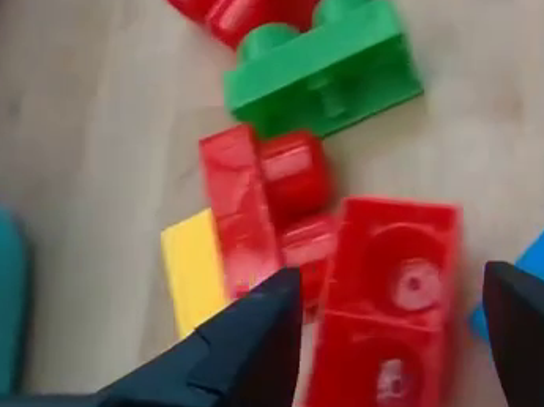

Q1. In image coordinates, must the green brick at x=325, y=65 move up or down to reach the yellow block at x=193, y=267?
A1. down

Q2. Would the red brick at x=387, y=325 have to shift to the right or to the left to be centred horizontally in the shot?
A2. left

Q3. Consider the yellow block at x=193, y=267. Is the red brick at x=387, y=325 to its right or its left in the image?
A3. right

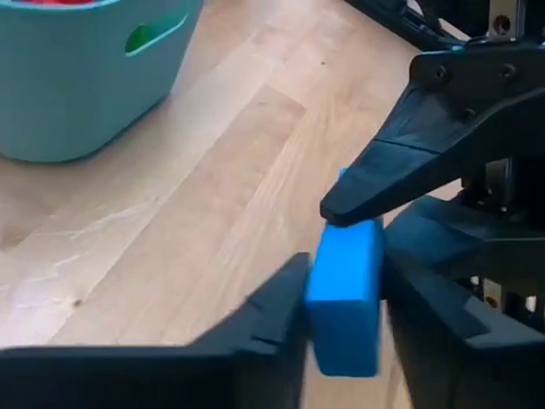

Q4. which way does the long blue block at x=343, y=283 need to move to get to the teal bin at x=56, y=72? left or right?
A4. left

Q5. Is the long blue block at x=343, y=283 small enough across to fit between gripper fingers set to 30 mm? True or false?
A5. true

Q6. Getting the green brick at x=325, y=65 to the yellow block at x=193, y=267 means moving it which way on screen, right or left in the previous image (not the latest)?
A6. left

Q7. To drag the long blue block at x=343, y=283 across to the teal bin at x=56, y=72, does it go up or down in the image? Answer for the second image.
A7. up

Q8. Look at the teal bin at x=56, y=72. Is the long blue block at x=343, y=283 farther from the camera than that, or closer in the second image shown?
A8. closer

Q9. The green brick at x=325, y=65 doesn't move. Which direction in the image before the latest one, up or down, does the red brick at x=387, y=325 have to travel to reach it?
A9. up

